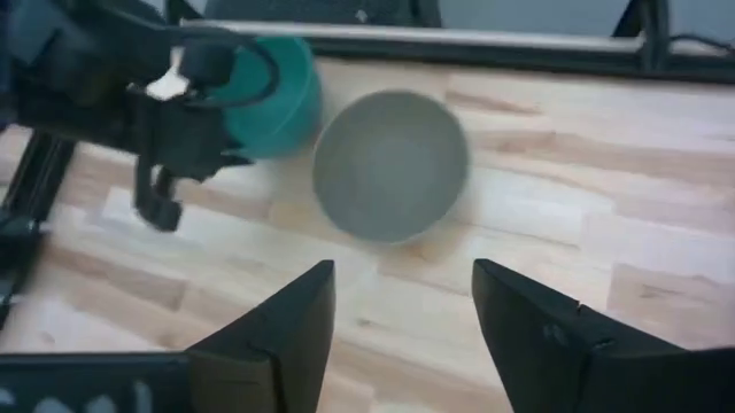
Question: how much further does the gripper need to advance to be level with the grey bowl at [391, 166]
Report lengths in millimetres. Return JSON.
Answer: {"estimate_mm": 282}

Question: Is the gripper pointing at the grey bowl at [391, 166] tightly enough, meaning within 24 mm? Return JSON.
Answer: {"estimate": false}

